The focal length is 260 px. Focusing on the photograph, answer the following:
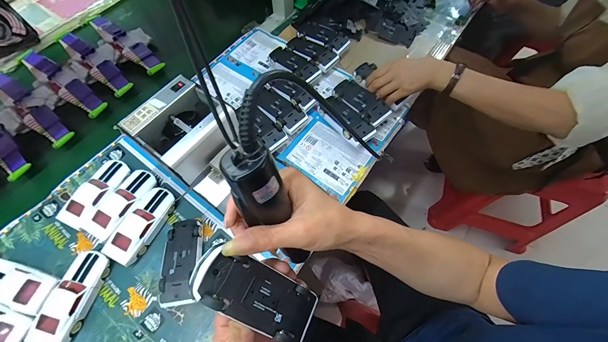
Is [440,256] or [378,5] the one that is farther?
[378,5]

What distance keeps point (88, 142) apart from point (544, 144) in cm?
101.8

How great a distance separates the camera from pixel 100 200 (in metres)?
0.453

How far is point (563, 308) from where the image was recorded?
0.250 m

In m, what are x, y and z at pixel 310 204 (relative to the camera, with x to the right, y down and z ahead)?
(0.006, 0.031, 0.247)

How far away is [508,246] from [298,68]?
1.141 m

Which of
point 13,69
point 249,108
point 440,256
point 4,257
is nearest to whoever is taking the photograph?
point 249,108

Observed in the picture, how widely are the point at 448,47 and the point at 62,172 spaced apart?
953 mm

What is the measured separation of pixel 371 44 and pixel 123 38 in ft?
2.039

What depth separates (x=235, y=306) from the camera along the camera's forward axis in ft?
0.749

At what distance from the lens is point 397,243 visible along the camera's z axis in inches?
11.73

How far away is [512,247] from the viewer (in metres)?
1.090

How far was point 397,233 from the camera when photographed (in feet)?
0.978

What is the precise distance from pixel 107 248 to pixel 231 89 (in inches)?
15.32

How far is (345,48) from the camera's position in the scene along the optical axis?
622mm

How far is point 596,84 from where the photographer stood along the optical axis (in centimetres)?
40.4

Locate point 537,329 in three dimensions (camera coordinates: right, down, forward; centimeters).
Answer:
(23.1, 15.7, 26.0)

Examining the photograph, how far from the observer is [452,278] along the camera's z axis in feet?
1.096

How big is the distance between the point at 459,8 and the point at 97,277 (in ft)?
3.477

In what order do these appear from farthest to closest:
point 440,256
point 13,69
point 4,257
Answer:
point 13,69 → point 4,257 → point 440,256

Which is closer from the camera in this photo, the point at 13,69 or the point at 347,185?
the point at 347,185

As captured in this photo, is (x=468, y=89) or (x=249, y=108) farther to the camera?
(x=468, y=89)

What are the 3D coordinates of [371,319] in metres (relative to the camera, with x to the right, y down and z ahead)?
(0.205, 0.447, 0.794)
